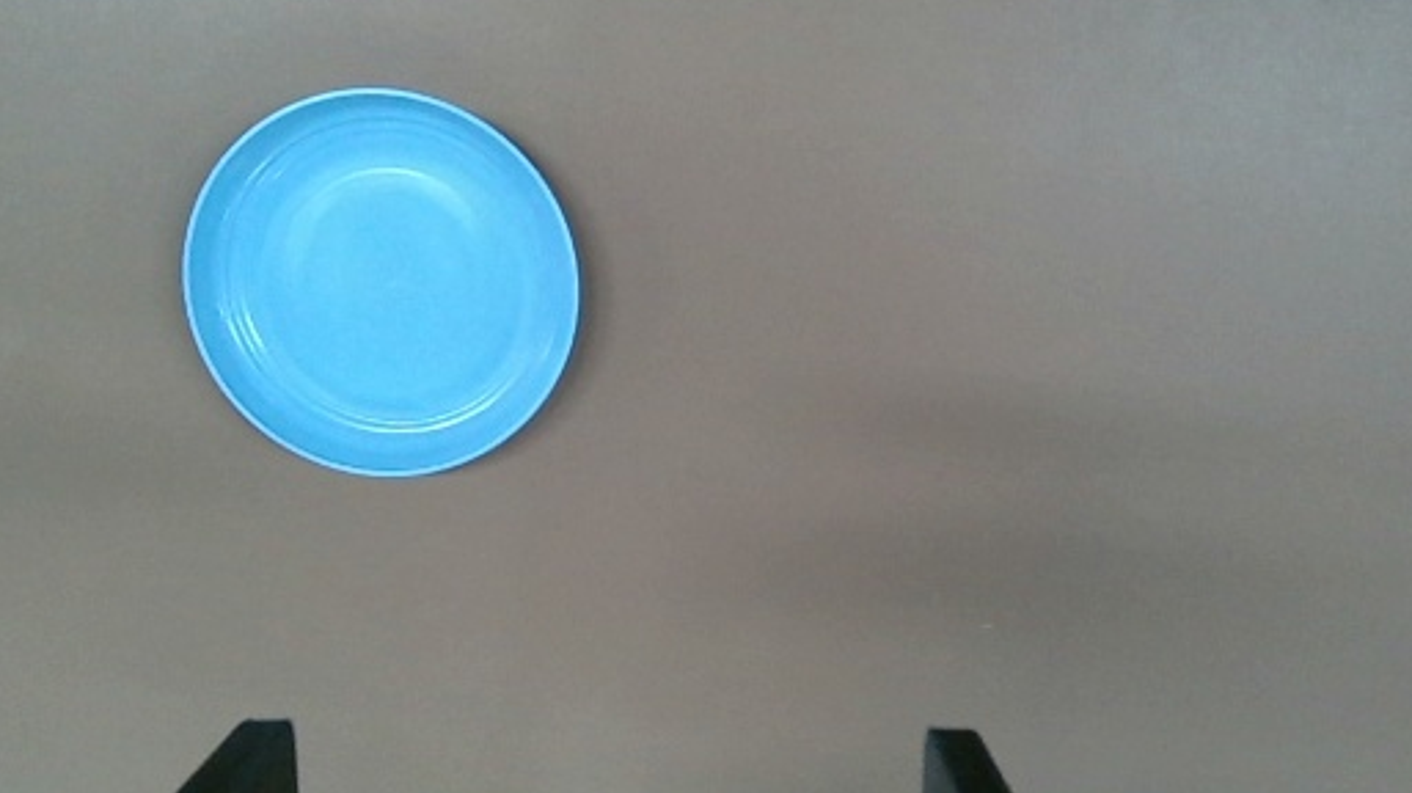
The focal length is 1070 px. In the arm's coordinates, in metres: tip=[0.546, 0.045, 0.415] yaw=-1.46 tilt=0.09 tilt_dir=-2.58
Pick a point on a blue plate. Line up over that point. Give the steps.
Blue plate: at (381, 265)
Going straight down, the gripper lands at: (630, 320)
Gap right in the image ≈ -0.127 m
Gap up in the image ≈ 0.031 m
Image right, in the arm's axes = (cos(yaw), sin(yaw)) = (cos(-1.46), sin(-1.46)) = (0.111, -0.994)
Image up, in the arm's axes = (-sin(yaw), cos(yaw)) = (0.994, 0.111)
Move = gap right * image right + gap up * image up = -0.127 * (0.111, -0.994) + 0.031 * (0.994, 0.111) = (0.017, 0.130) m
Goal = tip + move = (0.546, 0.045) + (0.017, 0.130) = (0.563, 0.175) m
Length of the move = sqrt(0.017^2 + 0.130^2) = 0.131 m
Lined up to begin with (within 0.02 m)? 0.131 >= 0.02, so no
